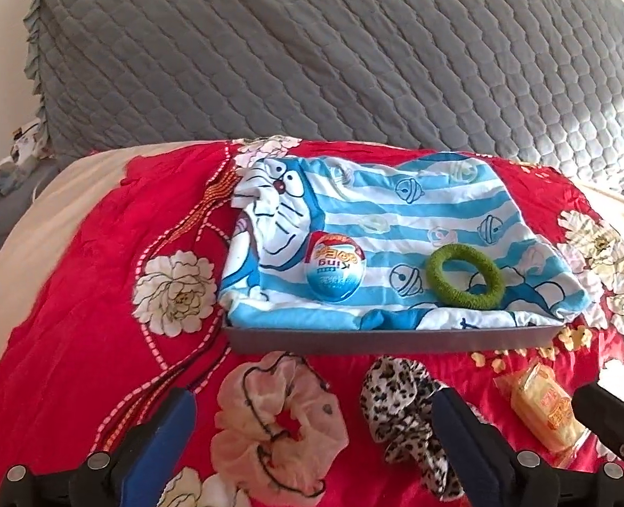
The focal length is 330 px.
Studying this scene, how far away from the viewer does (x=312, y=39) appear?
1.592ft

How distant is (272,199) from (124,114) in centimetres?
44.5

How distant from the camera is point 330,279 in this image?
26.4 centimetres

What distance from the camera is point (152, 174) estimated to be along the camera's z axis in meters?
0.438

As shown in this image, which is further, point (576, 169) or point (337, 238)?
point (576, 169)

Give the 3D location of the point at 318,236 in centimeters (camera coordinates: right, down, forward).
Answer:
(0.6, -1.5, 30.7)

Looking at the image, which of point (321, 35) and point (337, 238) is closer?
point (337, 238)

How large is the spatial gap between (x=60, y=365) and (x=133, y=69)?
20.98 inches

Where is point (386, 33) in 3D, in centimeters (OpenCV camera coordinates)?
(12.6, -39.5, 48.0)

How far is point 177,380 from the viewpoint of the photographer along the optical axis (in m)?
0.231

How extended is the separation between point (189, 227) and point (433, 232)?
0.279 metres

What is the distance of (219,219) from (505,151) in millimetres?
590

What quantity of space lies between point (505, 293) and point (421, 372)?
14.0cm

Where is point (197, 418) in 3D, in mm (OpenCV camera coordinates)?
(-87, 120, 213)

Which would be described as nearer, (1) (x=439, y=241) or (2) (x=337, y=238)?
(2) (x=337, y=238)

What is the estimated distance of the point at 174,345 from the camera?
26.0 centimetres

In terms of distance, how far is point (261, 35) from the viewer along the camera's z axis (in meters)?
0.480

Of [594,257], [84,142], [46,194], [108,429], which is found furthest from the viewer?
[84,142]

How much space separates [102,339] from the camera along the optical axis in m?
0.242

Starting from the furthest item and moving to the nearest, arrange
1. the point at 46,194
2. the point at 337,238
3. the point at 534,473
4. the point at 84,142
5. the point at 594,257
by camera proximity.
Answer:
the point at 84,142
the point at 46,194
the point at 594,257
the point at 337,238
the point at 534,473

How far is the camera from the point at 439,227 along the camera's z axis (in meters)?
0.366

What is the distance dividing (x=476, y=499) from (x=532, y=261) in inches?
11.22

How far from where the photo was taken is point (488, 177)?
0.362 meters
